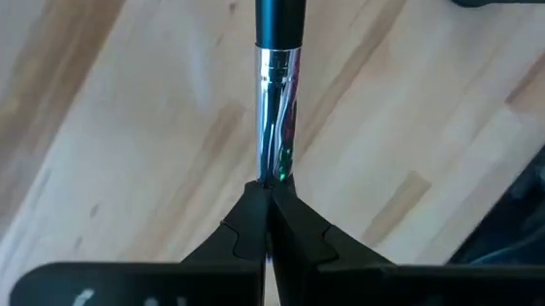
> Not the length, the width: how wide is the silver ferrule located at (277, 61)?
1 centimetre.
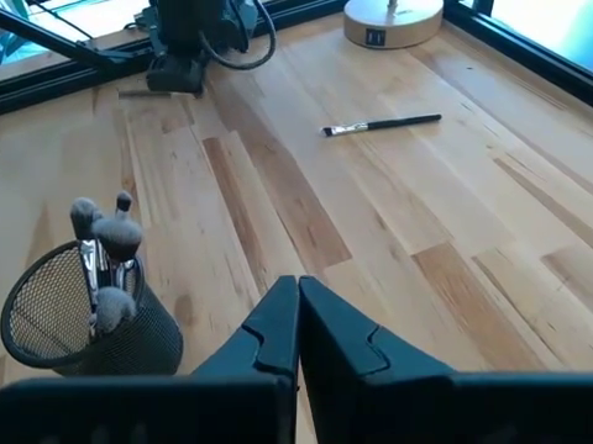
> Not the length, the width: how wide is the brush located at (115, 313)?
2 centimetres.
